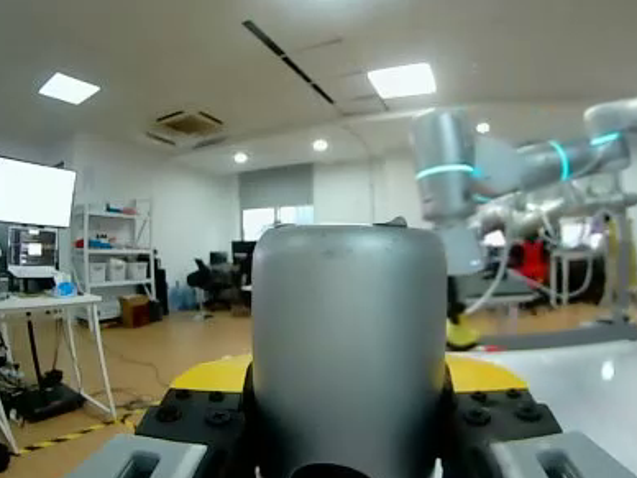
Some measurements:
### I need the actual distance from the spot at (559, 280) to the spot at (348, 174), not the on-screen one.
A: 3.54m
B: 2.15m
A: 3.54m

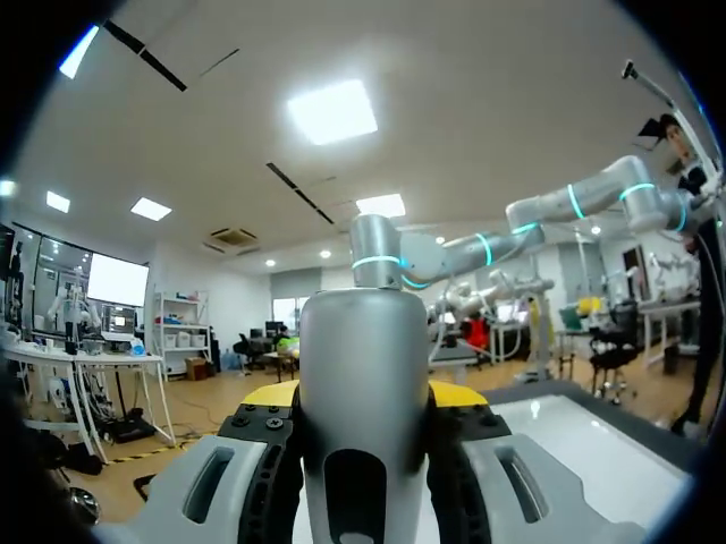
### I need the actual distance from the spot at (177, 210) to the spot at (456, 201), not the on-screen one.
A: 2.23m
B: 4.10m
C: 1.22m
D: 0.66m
B: 4.10m

